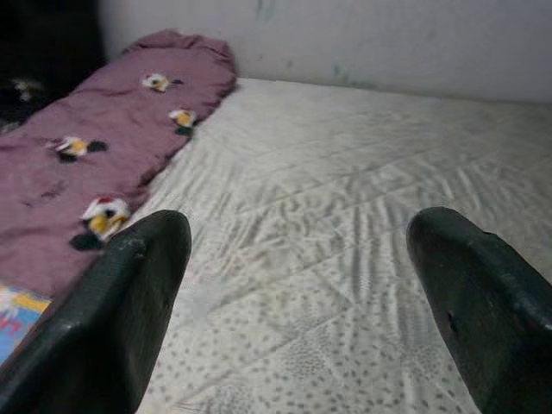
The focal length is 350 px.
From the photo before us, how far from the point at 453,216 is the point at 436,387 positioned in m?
0.422

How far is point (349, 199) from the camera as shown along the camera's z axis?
740 mm

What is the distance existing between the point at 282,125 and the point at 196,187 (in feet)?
1.268

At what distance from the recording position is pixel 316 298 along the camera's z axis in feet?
1.719

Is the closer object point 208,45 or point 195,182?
point 195,182

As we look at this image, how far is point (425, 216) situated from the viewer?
0.095 meters

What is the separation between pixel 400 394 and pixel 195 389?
0.795 feet

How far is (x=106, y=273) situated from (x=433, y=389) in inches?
18.37

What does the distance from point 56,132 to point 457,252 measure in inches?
41.19

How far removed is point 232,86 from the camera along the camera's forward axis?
123.5 cm

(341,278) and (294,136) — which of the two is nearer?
(341,278)

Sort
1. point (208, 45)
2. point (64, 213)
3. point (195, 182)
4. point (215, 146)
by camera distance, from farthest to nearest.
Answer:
1. point (208, 45)
2. point (215, 146)
3. point (195, 182)
4. point (64, 213)

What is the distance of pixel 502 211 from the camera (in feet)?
2.380

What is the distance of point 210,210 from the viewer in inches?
27.21

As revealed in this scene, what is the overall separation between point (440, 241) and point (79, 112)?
112.9 cm

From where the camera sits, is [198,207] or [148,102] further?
[148,102]

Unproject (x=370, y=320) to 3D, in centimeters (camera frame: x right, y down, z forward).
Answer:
(13.3, 16.1, 49.6)

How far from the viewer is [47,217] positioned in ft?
2.030

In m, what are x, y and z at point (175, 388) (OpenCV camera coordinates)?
(-0.119, 0.214, 0.413)

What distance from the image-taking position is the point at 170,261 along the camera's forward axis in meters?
0.087

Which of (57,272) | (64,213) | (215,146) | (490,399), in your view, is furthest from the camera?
(215,146)

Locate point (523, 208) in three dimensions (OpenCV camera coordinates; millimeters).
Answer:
(527, 3, 741)

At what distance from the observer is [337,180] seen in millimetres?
799
